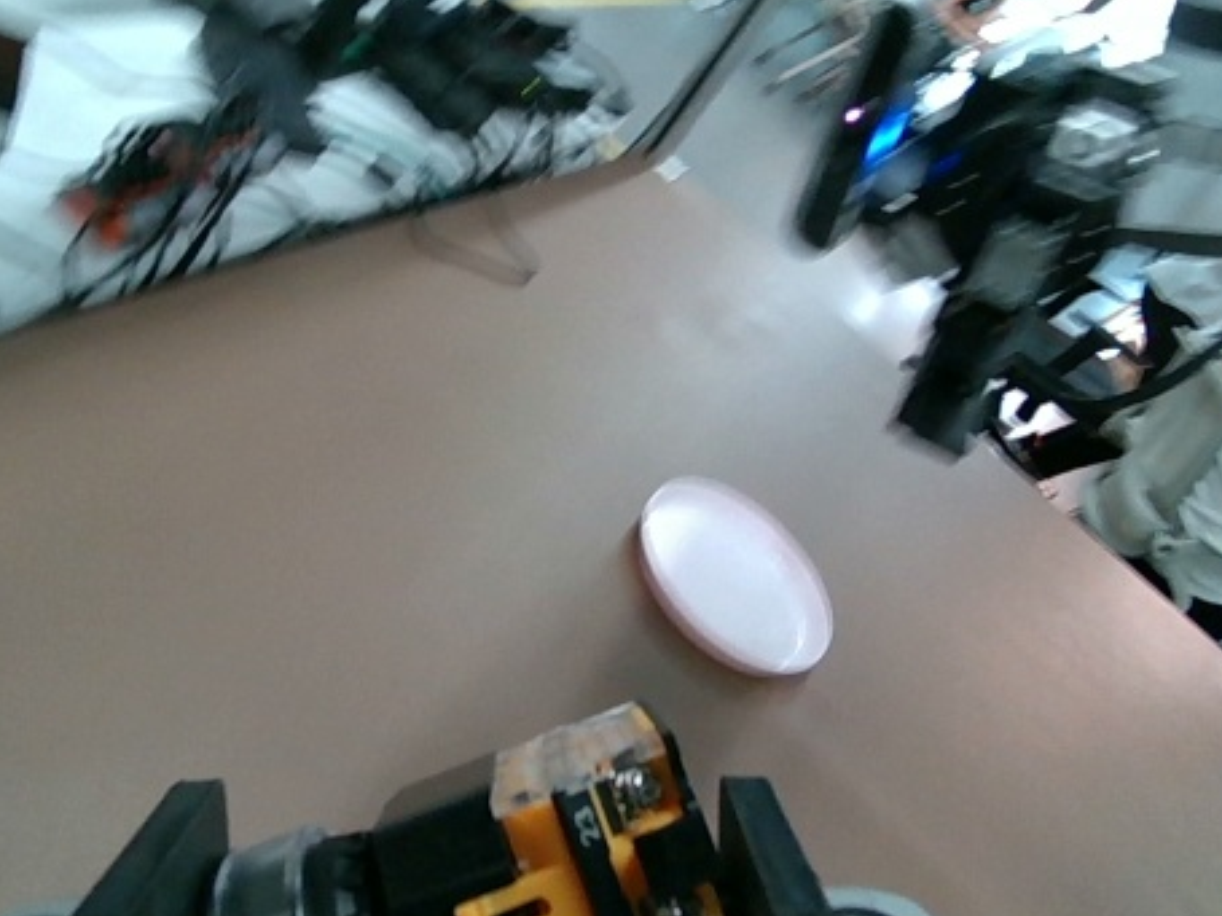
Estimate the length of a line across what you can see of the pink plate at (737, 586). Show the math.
Physical span ≈ 18.2 cm
Edges: (651, 497), (815, 660)
Span in the image = sqrt((815 - 651)^2 + (660 - 497)^2) = 231 px
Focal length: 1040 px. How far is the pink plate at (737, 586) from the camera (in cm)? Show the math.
Depth = focal length * physical span / span in the image = 1040 * 18.2 / 231 = 81.9 cm
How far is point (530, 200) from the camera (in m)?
1.164
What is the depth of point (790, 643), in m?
0.829
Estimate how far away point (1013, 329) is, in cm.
39.5
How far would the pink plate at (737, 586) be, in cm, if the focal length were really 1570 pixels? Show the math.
Depth = focal length * physical span / span in the image = 1570 * 18.2 / 231 = 123.7 cm
